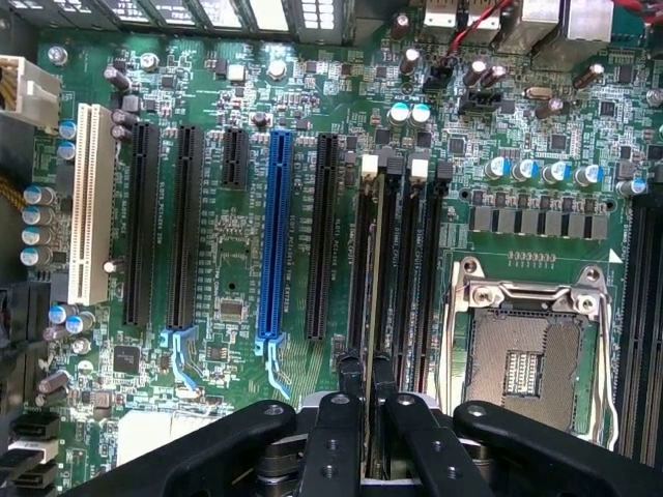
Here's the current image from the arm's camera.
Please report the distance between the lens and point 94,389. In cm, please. 18.9 cm
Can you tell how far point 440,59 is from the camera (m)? 0.165 m
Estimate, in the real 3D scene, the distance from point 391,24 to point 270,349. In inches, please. 6.0 in
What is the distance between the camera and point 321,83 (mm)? 184 mm
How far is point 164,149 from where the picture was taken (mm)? 185 mm
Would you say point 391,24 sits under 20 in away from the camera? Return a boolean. true
